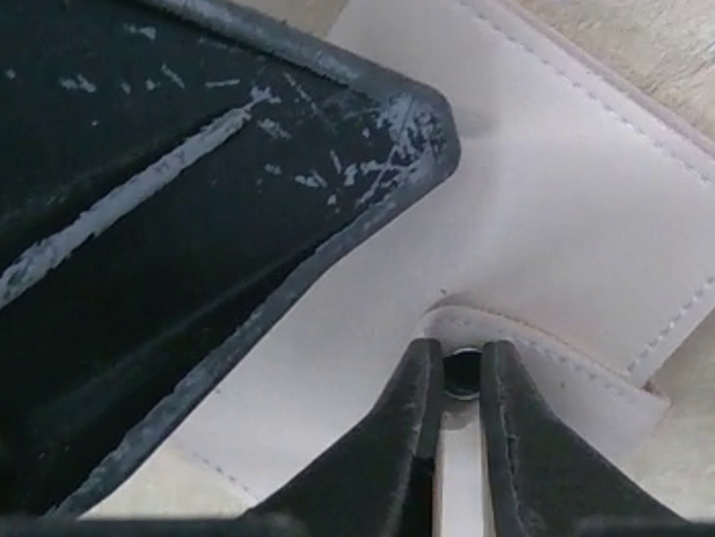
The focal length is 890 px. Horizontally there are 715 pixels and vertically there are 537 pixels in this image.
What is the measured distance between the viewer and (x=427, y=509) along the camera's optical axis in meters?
0.080

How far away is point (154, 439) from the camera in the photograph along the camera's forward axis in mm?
105

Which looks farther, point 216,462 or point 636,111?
point 216,462

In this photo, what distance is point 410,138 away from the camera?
12.2 cm

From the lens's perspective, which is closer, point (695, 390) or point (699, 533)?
point (699, 533)

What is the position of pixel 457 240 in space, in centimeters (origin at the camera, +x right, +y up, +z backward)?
(1.8, 0.5, -16.0)

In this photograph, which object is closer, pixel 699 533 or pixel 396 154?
pixel 699 533

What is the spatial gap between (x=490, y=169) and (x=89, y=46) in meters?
0.078

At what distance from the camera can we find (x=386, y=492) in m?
0.085

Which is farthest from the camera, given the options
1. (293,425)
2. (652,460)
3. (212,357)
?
(293,425)

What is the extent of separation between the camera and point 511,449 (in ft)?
0.310

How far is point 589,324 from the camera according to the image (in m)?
0.156

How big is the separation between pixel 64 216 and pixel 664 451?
4.65 inches

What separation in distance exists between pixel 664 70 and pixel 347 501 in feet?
0.304

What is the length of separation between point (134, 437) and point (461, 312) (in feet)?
0.246

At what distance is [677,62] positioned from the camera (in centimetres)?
13.8

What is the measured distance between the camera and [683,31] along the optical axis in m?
0.136

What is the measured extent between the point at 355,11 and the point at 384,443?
0.083 m

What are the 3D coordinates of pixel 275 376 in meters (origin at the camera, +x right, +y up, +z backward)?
(-0.016, -0.022, -0.184)

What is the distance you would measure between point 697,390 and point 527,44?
69mm

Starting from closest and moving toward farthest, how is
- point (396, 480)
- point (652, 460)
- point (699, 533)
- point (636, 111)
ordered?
point (699, 533) < point (396, 480) < point (636, 111) < point (652, 460)

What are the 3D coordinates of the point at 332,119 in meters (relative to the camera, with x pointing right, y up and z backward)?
(-0.003, 0.019, -0.114)

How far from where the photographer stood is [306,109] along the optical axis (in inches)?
4.39
